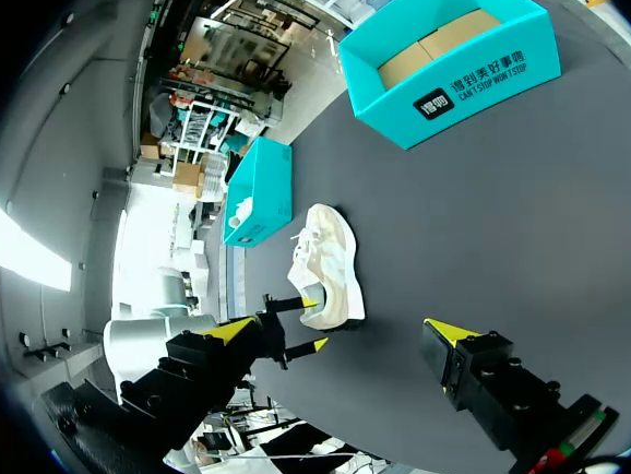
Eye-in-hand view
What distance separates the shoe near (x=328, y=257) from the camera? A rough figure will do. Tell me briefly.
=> I'd say 448 mm.
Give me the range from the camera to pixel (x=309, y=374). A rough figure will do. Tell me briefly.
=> Roughly 569 mm from the viewpoint.
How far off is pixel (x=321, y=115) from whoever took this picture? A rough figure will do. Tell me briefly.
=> 679 mm or so.
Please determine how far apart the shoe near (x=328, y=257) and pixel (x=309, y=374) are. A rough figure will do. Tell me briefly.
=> Around 372 mm, point to point.
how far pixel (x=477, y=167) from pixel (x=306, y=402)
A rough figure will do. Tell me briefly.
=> About 738 mm, straight-line.
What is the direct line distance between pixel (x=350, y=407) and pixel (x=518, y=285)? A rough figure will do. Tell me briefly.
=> About 443 mm, straight-line.
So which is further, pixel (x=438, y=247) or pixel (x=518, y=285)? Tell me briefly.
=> That would be pixel (x=438, y=247).
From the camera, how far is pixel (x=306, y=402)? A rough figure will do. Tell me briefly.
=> 569 mm, roughly.
